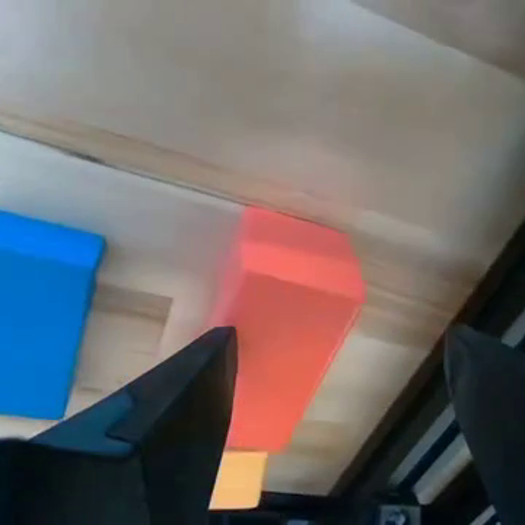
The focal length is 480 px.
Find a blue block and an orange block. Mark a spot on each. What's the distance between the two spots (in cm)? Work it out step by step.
Blue block: pixel (26, 260), depth ≈ 10.8 cm
Orange block: pixel (293, 292), depth ≈ 10.7 cm
Difference across the image ≈ 6.2 cm
Depth difference = 10.8 - 10.7 = 0.1 cm
Total distance = sqrt(difference across the image^2 + depth difference^2) = sqrt(6.2^2 + 0.1^2) = 6.2 cm
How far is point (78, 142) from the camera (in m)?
0.106
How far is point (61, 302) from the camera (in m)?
0.117
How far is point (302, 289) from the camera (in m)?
0.106
